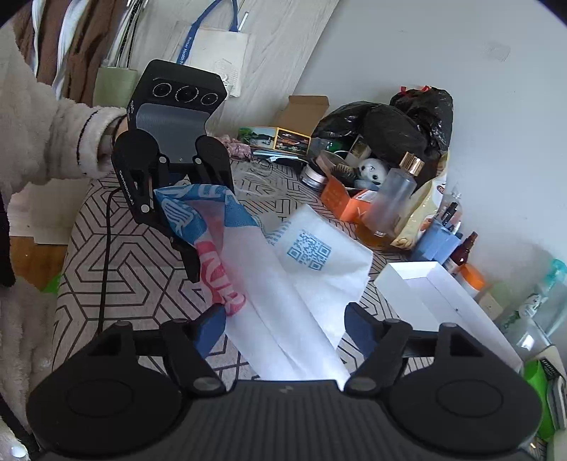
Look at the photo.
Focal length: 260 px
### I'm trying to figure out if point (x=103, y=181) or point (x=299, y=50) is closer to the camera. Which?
Point (x=103, y=181)

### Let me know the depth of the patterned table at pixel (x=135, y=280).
About 8.6 inches

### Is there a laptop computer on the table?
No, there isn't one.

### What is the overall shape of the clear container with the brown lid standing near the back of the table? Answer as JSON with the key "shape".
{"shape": "cylindrical"}

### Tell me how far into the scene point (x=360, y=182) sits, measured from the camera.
About 19.6 inches

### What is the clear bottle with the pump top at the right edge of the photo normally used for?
It is normally used for dispensing a liquid, such as soap or sanitizer, by pressing the pump.

